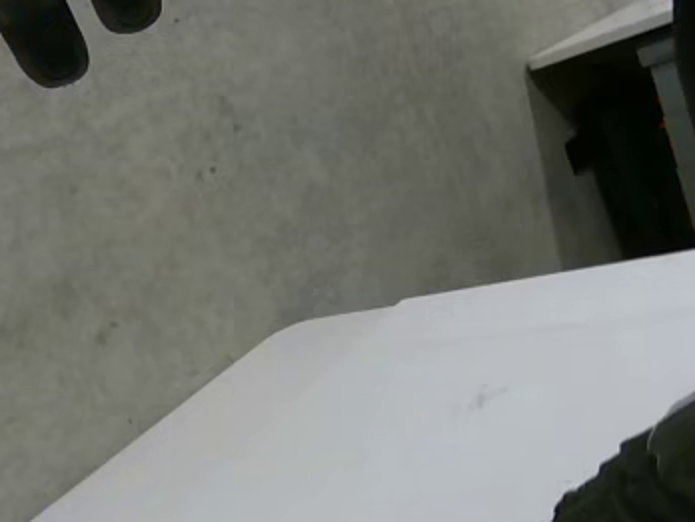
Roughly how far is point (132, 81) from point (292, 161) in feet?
0.838

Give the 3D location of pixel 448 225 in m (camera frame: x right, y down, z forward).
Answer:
(0.171, -0.061, 1.332)

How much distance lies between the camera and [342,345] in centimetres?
80.0

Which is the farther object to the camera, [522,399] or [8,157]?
[8,157]

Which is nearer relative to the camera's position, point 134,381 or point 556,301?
point 556,301

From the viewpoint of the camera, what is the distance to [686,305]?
571 mm

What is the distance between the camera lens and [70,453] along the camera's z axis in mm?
730

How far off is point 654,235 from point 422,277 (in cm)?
91.2

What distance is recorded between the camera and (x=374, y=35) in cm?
124.8

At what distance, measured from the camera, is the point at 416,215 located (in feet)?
4.127

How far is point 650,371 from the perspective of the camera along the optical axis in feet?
1.656

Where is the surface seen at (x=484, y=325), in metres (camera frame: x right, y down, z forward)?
(0.121, 0.057, 0.693)

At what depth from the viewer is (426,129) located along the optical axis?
1329mm

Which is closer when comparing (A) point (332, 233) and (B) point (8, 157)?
(B) point (8, 157)

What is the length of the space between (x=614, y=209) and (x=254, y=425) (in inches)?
58.27

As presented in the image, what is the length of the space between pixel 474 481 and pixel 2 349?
45.1 cm

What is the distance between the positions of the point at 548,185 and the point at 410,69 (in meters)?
0.515

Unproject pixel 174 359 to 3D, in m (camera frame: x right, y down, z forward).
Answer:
(-0.184, 0.105, 0.842)

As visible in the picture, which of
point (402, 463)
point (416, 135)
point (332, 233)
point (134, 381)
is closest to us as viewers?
point (402, 463)

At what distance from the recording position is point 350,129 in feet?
3.801

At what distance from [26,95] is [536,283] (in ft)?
1.705

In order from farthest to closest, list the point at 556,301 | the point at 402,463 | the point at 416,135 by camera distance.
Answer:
1. the point at 416,135
2. the point at 556,301
3. the point at 402,463

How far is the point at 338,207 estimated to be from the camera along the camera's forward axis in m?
1.107
